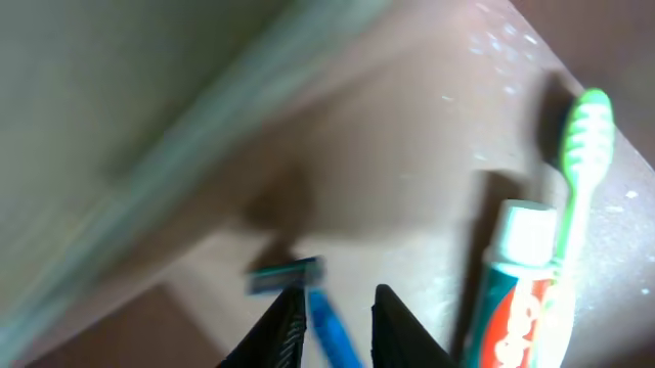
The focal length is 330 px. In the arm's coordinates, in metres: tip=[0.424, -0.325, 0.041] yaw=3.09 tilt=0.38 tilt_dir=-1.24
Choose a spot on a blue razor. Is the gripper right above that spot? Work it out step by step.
Blue razor: at (297, 276)
Spot straight below the gripper: (343, 254)
Gap right in the image ≈ -0.019 m
Gap up in the image ≈ -0.011 m
Image right, in the arm's axes = (cos(yaw), sin(yaw)) = (cos(3.09), sin(3.09)) = (-0.999, 0.052)
Image up, in the arm's axes = (-sin(yaw), cos(yaw)) = (-0.052, -0.999)
Move = gap right × image right + gap up × image up = -0.019 × (-0.999, 0.052) + (-0.011) × (-0.052, -0.999) = (0.020, 0.010) m
New position = tip + move = (0.424, -0.325) + (0.020, 0.010) = (0.444, -0.315) m
Length of the move = √(0.020² + 0.010²) = 0.022 m
Lined up (within 0.02 m)? 0.022 ≥ 0.02, so no
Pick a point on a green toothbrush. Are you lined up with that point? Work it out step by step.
Green toothbrush: at (578, 152)
Spot straight below the gripper: (343, 254)
Gap right in the image ≈ 0.082 m
Gap up in the image ≈ 0.043 m
Image right, in the arm's axes = (cos(yaw), sin(yaw)) = (cos(3.09), sin(3.09)) = (-0.999, 0.052)
Image up, in the arm's axes = (-sin(yaw), cos(yaw)) = (-0.052, -0.999)
Move = gap right × image right + gap up × image up = 0.082 × (-0.999, 0.052) + 0.043 × (-0.052, -0.999) = (-0.084, -0.039) m
New position = tip + move = (0.424, -0.325) + (-0.084, -0.039) = (0.340, -0.364) m
Length of the move = √((-0.084)² + (-0.039)²) = 0.093 m
Lined up (within 0.02 m)? 0.093 ≥ 0.02, so no
